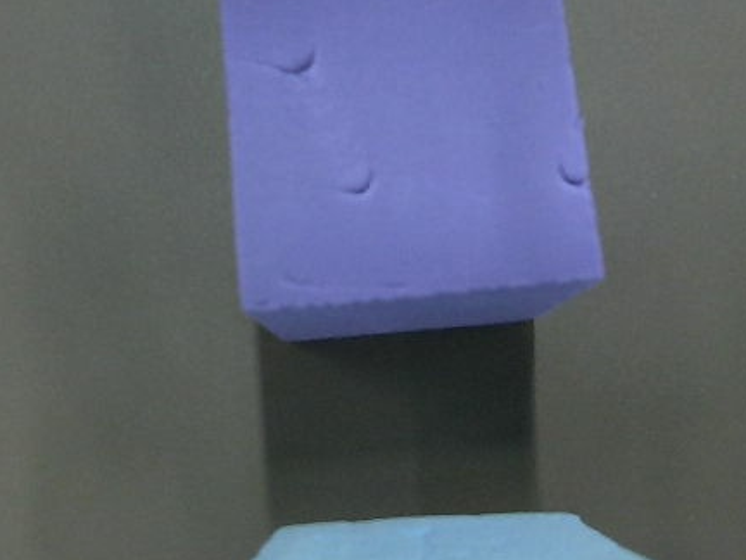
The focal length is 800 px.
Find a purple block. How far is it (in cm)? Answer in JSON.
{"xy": [404, 151], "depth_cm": 13.7}
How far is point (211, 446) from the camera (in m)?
0.189
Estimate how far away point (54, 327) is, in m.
0.194
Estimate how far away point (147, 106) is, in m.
0.202
